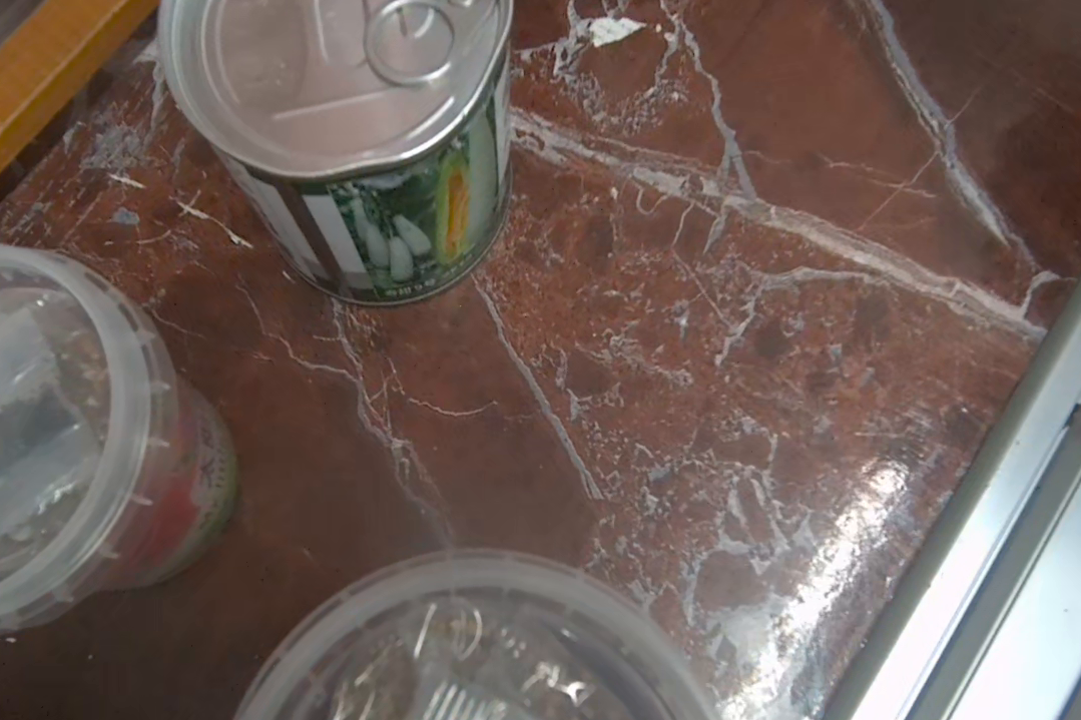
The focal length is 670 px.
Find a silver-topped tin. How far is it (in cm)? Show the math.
Pixel: (334, 23)
Edge pixels: (164, 74), (506, 81)
Size in the image = sqrt((506 - 164)^2 + (81 - 74)^2) = 342 px
True size ≈ 7.1 cm
Distance = focal length * true size / size in the image = 670 * 7.1 / 342 = 13.9 cm
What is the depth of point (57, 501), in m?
0.12
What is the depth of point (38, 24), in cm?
19.0
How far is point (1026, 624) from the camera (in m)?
0.17
